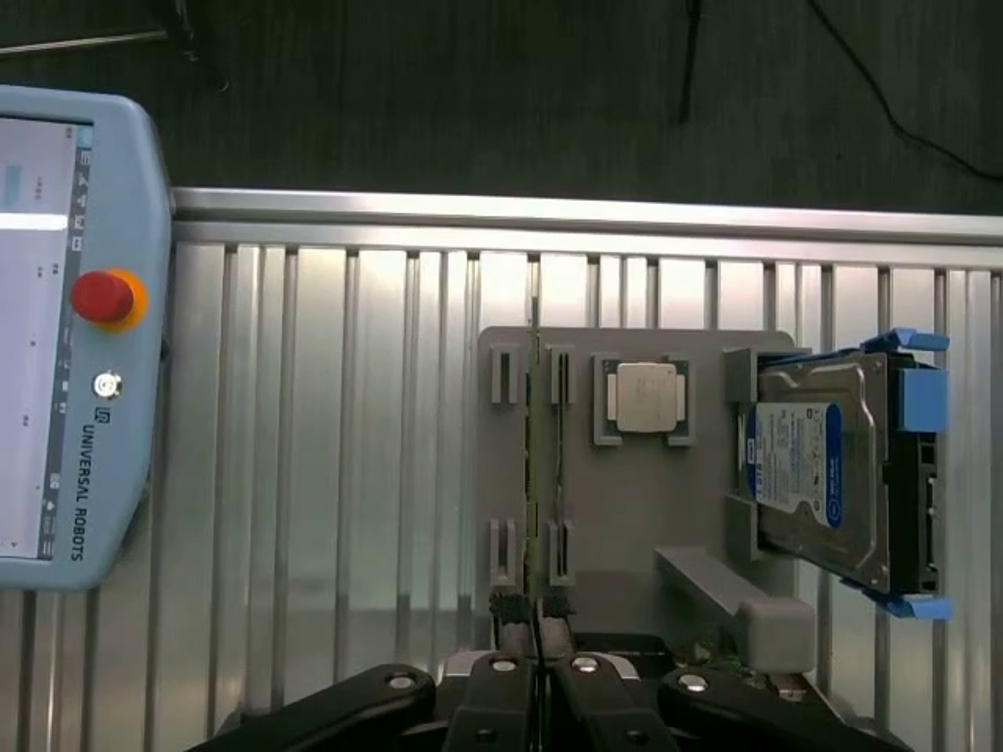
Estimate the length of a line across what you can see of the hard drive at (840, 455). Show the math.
Physical span ≈ 10.3 cm
Edges: (837, 574), (843, 353)
Span in the image = sqrt((843 - 837)^2 + (574 - 353)^2) = 221 px
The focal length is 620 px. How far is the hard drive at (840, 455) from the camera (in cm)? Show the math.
Distance = focal length * physical span / span in the image = 620 * 10.3 / 221 = 28.9 cm
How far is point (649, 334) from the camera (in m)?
0.404
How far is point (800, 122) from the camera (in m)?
1.301
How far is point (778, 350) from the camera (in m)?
0.367
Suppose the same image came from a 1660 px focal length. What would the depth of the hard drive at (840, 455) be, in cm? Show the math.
Distance = focal length * physical span / span in the image = 1660 * 10.3 / 221 = 77.4 cm
